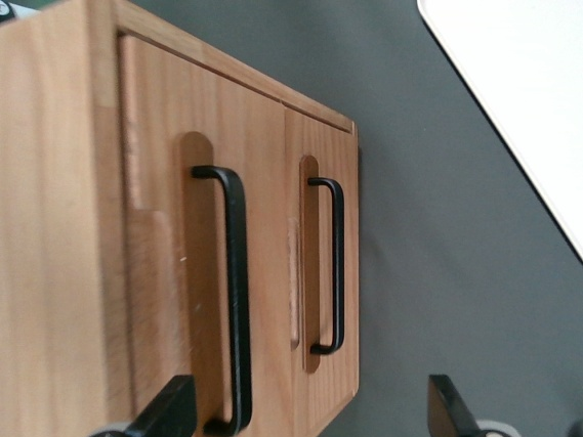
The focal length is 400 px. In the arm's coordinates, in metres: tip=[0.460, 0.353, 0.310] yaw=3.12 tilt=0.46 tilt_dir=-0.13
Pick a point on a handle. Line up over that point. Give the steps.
Handle: at (219, 429)
Going straight down, the gripper lands at: (453, 270)
Error right in the image ≈ -0.094 m
Error up in the image ≈ -0.067 m
Image right, in the arm's axes = (cos(yaw), sin(yaw)) = (cos(3.12), sin(3.12)) = (-1.000, 0.022)
Image up, in the arm's axes = (-sin(yaw), cos(yaw)) = (-0.022, -1.000)
Move = error right × image right + error up × image up = -0.094 × (-1.000, 0.022) + (-0.067) × (-0.022, -1.000) = (0.095, 0.065) m
New position = tip + move = (0.460, 0.353) + (0.095, 0.065) = (0.555, 0.418) m
Distance to move = √(0.095² + 0.065²) = 0.115 m
Lined up to begin with (within 0.02 m)? 0.115 ≥ 0.02, so no
